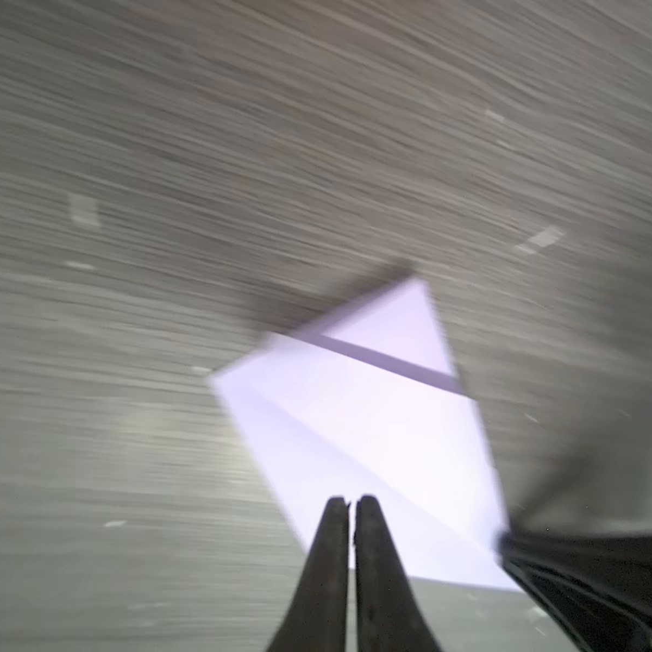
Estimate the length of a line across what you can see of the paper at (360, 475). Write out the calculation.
Actual size: about 10.5 cm
Edge pixels: (281, 508), (483, 425)
Size in the image = sqrt((483 - 281)^2 + (508 - 425)^2) = 218 px
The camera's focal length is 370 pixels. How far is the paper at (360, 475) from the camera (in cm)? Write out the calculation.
Distance = focal length * actual size / size in the image = 370 * 10.5 / 218 = 17.8 cm
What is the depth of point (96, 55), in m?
0.120
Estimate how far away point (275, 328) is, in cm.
15.2
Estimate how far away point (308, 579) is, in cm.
6.6
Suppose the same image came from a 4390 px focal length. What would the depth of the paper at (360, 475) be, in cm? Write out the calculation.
Distance = focal length * actual size / size in the image = 4390 * 10.5 / 218 = 211.4 cm
